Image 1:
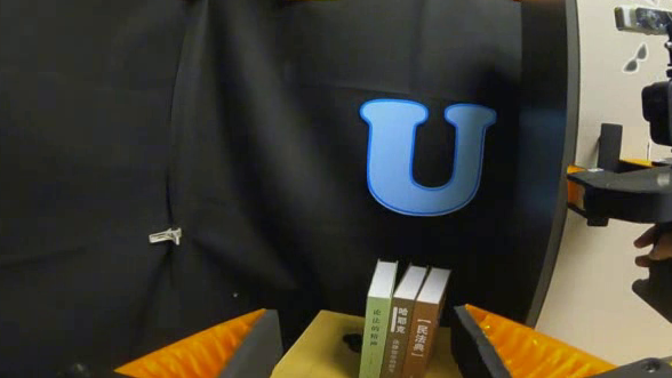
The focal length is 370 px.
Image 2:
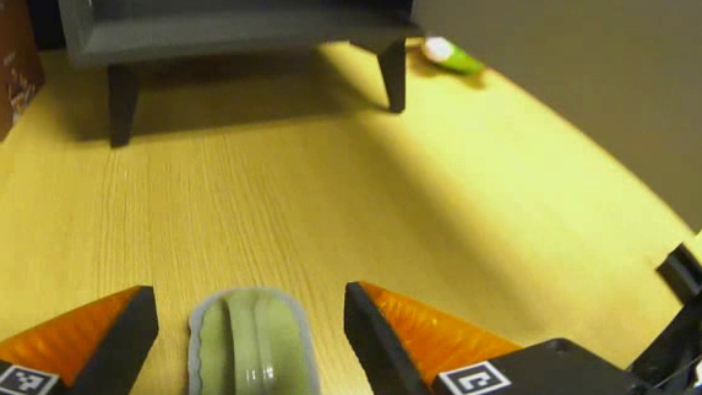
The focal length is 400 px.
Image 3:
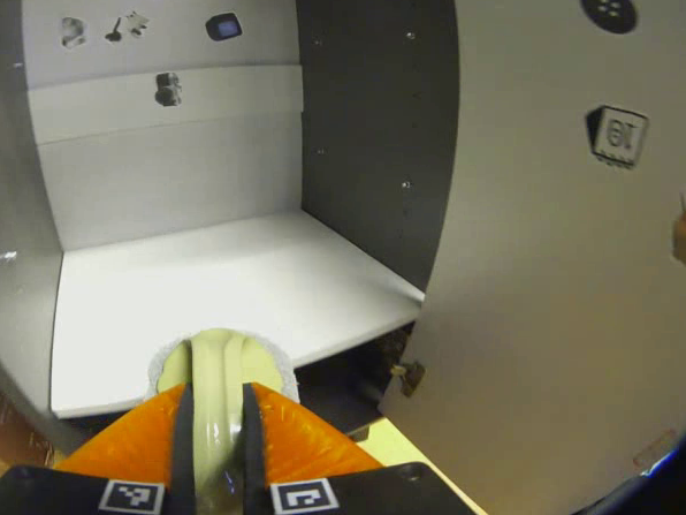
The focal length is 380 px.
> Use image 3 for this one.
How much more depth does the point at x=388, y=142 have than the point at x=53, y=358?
5.7 inches
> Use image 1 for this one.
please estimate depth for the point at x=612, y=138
13.2 inches
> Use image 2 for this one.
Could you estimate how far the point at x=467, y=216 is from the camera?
14.3 inches
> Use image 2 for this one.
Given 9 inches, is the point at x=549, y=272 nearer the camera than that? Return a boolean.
False
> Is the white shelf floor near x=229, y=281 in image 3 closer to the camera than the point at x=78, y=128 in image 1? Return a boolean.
True
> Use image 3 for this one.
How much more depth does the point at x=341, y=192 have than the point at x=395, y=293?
3.5 inches
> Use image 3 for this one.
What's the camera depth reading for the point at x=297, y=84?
18.3 inches
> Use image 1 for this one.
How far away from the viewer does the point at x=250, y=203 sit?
35.5 inches
